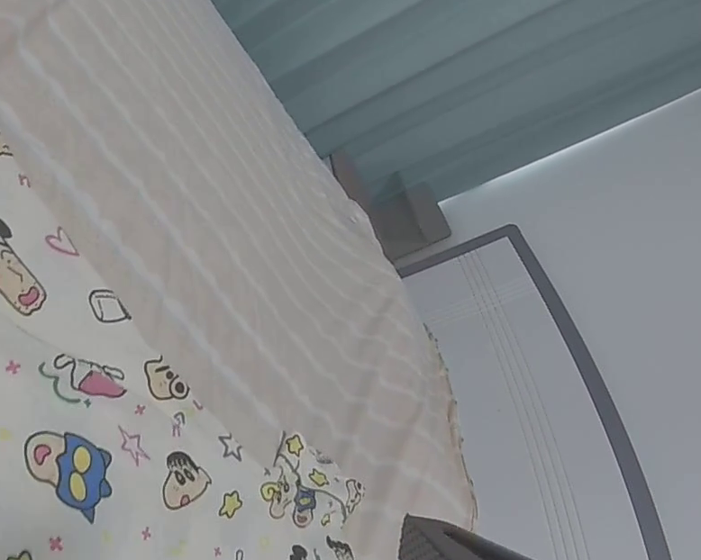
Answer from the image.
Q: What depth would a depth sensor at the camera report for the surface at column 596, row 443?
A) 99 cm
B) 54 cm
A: A
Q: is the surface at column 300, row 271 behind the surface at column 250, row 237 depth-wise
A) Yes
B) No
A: A
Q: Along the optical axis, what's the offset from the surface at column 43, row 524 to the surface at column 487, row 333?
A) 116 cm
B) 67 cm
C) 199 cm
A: A
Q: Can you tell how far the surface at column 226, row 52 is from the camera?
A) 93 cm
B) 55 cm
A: A
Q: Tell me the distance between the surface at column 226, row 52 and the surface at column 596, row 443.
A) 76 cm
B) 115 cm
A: B
